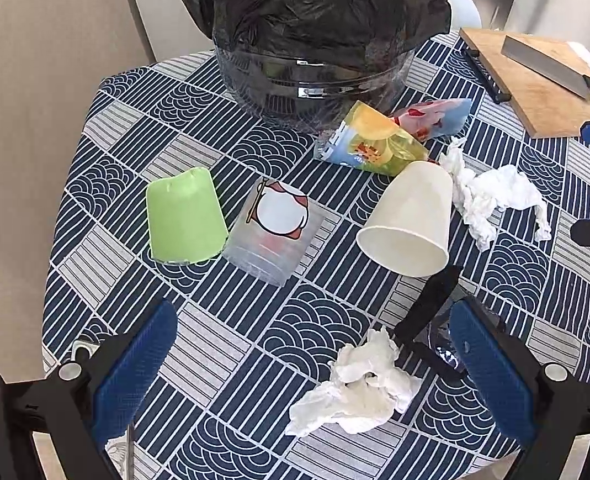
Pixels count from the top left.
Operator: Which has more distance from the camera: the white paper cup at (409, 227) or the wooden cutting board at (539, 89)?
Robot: The wooden cutting board is further away.
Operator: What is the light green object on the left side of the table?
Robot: A plastic cup
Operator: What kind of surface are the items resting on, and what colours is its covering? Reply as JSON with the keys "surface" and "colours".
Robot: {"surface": "table covered with a patterned cloth", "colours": ["navy blue", "white"]}
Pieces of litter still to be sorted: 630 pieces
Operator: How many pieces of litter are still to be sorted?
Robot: 630 pieces
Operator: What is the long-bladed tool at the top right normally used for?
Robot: Cutting food
